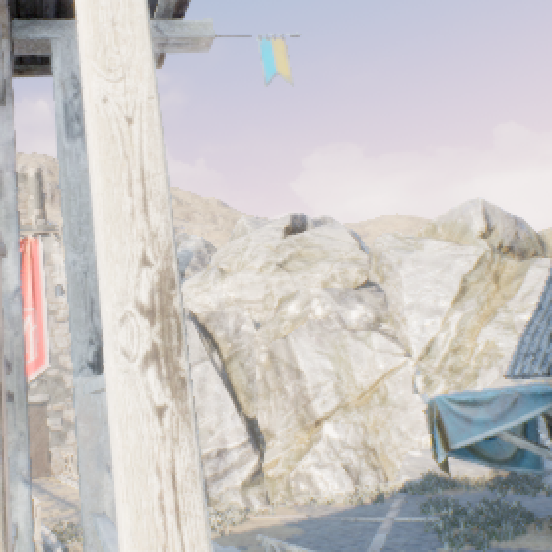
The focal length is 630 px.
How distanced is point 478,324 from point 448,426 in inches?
821

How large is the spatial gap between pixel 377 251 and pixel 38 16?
119 feet

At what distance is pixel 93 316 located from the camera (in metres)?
4.63

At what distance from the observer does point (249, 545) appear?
16.4 metres

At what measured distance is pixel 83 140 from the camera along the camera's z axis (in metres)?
4.87

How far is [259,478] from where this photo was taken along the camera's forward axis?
3558 cm

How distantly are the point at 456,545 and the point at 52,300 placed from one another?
2683cm

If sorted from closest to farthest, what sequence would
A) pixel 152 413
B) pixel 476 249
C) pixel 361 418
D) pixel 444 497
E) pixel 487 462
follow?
pixel 152 413 → pixel 487 462 → pixel 444 497 → pixel 361 418 → pixel 476 249

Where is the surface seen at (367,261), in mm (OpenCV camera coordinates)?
(5194, -1104, 41237)

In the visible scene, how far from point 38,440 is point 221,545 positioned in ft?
68.9

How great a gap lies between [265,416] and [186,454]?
3593 centimetres

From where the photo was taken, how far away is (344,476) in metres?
32.5

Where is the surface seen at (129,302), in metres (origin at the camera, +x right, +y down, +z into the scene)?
(-0.49, 0.09, 2.04)

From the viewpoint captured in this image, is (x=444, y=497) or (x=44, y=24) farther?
(x=444, y=497)

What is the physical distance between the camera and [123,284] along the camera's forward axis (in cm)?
204

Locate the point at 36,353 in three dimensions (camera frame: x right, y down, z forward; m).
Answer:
(-13.65, 4.44, 34.35)

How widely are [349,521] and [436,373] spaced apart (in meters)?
15.8

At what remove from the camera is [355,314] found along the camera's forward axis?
1445 inches

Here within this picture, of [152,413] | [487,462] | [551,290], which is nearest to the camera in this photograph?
[152,413]

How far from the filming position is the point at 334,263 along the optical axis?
1639 inches

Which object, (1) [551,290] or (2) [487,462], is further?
(2) [487,462]

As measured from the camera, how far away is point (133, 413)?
1.97 m
